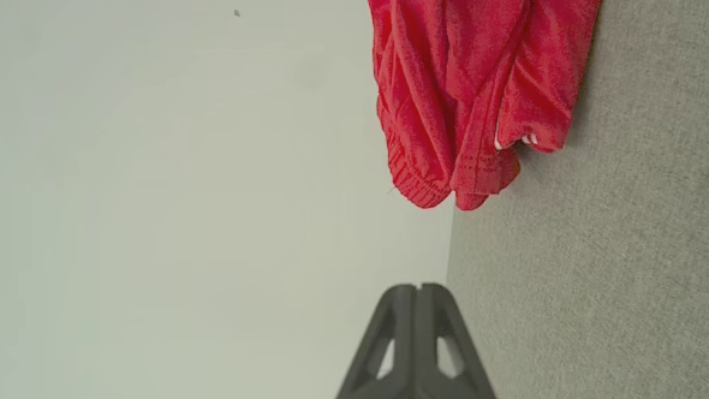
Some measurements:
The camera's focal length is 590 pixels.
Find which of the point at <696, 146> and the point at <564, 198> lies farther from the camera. point at <564, 198>
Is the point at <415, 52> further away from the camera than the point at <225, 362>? nope
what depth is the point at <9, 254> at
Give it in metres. 0.675
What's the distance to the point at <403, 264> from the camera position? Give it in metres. 0.669
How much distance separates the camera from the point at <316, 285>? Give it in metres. 0.679
